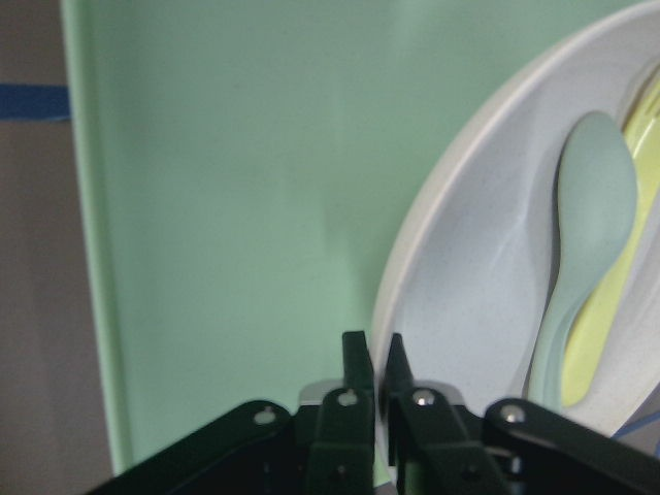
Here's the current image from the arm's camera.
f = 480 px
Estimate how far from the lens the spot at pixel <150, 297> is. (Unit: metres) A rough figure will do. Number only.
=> 0.19
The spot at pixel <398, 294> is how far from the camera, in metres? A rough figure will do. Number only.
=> 0.13
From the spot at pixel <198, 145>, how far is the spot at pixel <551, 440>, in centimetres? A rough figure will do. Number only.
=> 15
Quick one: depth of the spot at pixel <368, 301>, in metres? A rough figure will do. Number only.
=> 0.24
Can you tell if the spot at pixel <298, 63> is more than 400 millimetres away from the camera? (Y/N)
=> N
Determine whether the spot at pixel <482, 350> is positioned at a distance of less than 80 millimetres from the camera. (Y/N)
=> N
